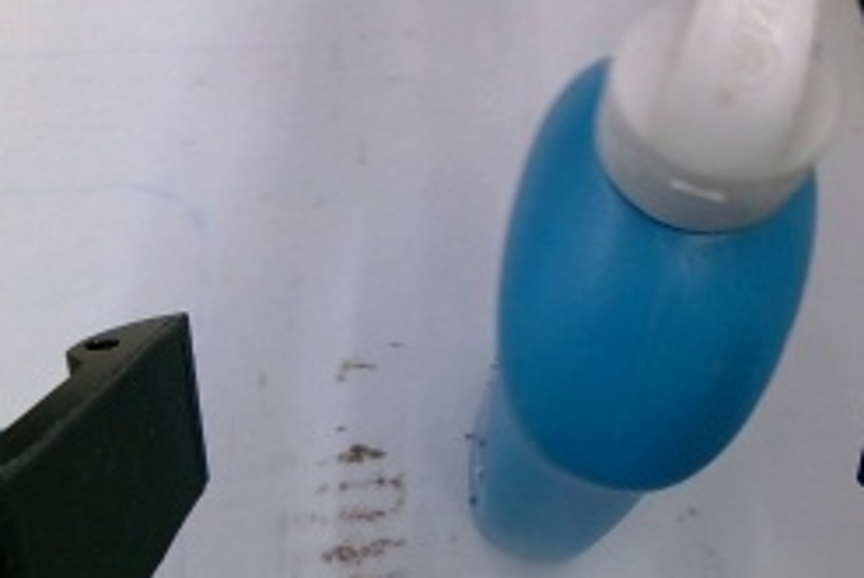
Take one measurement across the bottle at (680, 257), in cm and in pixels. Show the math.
True size: about 4.8 cm
Edge pixels: (509, 227), (802, 279)
Apparent size = sqrt((802 - 509)^2 + (279 - 227)^2) = 298 px
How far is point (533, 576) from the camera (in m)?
0.263
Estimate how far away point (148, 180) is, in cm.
31.7
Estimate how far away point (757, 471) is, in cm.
27.9
